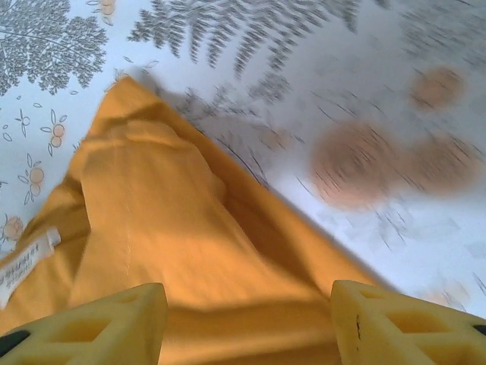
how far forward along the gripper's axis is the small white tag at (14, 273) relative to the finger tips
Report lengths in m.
0.049 m.

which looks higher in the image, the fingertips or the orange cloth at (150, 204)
The orange cloth at (150, 204).

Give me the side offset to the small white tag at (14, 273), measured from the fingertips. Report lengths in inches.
4.7 in left.

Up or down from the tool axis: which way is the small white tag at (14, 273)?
Down.

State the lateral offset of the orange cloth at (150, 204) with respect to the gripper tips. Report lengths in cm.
4.5 cm left.

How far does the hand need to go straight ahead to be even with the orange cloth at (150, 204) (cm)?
5.2 cm.

